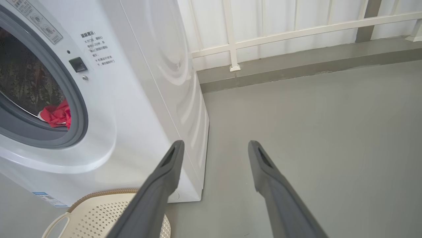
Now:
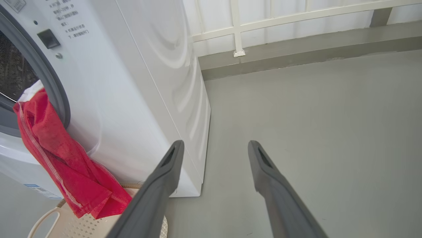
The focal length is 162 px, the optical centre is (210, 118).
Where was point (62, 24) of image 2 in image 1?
[93, 55]
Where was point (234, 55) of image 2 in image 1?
[230, 69]
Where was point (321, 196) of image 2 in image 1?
[311, 198]
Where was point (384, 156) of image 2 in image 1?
[368, 161]
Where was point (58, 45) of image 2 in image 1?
[85, 69]
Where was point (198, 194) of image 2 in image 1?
[199, 199]
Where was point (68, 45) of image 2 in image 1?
[95, 70]
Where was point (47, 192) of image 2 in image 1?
[55, 200]
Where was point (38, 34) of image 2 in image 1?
[69, 61]
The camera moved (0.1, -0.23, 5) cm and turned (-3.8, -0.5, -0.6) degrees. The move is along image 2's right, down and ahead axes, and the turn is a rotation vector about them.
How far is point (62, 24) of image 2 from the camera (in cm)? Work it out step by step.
Same point in image 1: (93, 55)
Lens distortion: too large to triangulate
Depth ≈ 17.2 cm
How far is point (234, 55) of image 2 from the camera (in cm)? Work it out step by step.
Same point in image 1: (230, 69)
Lens distortion: small
Without the rotation = (230, 69) rotated by (3.8, 0.5, 0.6) degrees = (232, 57)
Parallax in x = 232 − 234 = -2 px, too small to triangulate
Depth ≈ 94.2 cm
